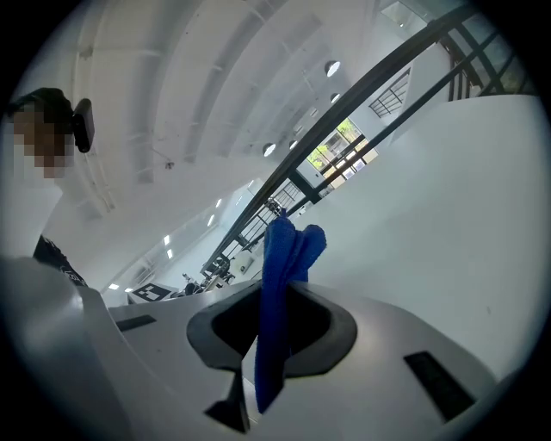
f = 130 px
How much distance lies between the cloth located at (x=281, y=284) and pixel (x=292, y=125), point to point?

719 cm

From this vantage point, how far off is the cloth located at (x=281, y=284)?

10 cm

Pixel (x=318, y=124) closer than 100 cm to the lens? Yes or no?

yes

